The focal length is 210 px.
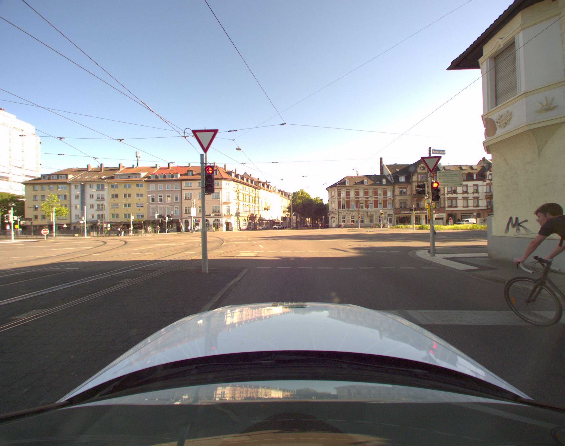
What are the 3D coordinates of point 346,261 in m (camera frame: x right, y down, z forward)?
(2.32, 1.50, 8.17)

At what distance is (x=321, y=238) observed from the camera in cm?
1876

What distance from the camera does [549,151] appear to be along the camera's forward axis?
586cm

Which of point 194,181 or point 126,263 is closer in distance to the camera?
point 126,263

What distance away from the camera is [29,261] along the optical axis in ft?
30.8

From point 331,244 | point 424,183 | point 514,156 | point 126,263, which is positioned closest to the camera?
point 514,156

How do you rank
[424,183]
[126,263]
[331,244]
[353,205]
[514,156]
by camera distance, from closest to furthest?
[514,156] < [126,263] < [424,183] < [331,244] < [353,205]

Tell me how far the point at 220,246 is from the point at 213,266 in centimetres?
625

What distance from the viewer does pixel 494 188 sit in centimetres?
748

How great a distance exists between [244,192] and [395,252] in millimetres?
60158

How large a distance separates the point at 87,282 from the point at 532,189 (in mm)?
12739

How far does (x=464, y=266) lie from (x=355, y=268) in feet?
11.5

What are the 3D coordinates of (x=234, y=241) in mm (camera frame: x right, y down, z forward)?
(-4230, 1587, 17120)

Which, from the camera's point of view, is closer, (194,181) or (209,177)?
(209,177)

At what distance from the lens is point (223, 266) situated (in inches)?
284

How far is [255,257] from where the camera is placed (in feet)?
28.5

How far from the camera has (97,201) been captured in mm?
58572

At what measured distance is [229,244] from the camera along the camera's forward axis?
15.3 metres

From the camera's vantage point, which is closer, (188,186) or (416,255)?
(416,255)

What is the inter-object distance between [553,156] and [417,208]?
2242 inches

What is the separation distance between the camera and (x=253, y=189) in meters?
72.4

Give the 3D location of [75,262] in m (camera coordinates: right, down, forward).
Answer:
(-8.77, 1.65, 8.77)

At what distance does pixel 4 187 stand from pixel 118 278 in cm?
11536
